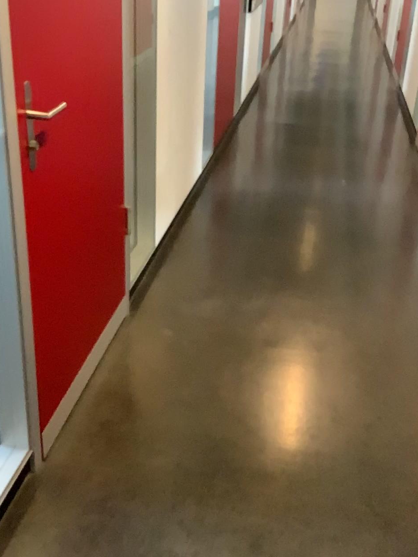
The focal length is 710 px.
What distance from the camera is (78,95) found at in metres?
2.12

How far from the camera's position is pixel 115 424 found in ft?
7.91

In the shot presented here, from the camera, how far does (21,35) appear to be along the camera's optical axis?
1.77m

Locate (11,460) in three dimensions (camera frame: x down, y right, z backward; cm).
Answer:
(51, -55, -202)

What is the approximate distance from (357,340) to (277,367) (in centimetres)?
42

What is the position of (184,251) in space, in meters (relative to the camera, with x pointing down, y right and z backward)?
(-0.14, -0.13, -3.72)

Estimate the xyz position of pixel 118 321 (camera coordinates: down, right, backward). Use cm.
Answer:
(17, -37, -292)

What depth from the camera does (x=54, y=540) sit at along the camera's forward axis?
1.94 m

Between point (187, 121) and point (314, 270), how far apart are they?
1.14 metres

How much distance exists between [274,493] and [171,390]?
612 mm

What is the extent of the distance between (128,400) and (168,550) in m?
0.70

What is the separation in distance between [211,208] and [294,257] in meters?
0.81

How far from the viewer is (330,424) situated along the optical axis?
2454 millimetres

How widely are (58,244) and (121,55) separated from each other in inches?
31.3

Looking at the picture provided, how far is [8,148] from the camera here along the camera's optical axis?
1726 mm

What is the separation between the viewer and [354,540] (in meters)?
1.99

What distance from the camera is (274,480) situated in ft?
7.18

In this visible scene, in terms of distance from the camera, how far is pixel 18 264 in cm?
185
